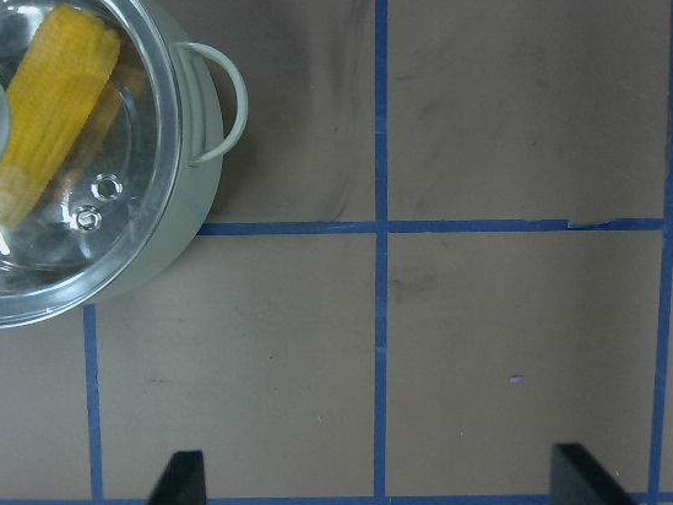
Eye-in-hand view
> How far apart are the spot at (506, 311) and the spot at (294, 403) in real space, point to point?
19.4 cm
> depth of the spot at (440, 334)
47.4 cm
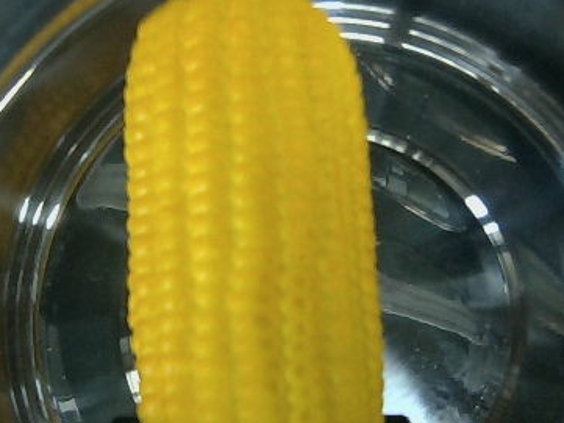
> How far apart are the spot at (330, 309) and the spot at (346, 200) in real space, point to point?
2.3 cm
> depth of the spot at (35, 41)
16.5 cm
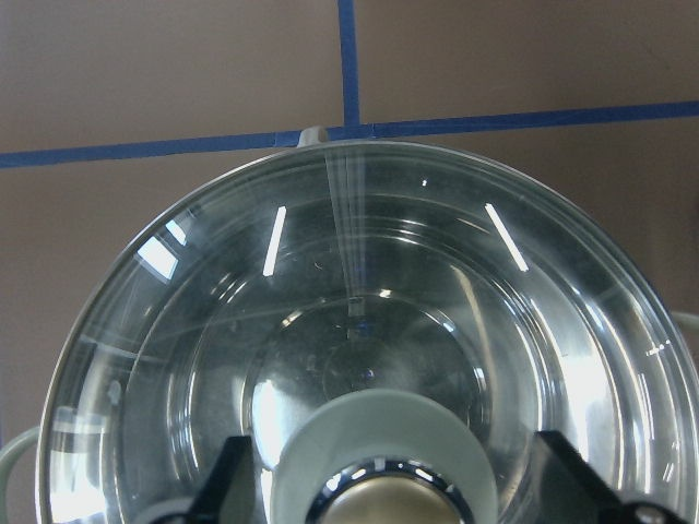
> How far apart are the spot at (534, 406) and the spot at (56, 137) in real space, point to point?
32.9 cm
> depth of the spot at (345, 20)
32.9 cm
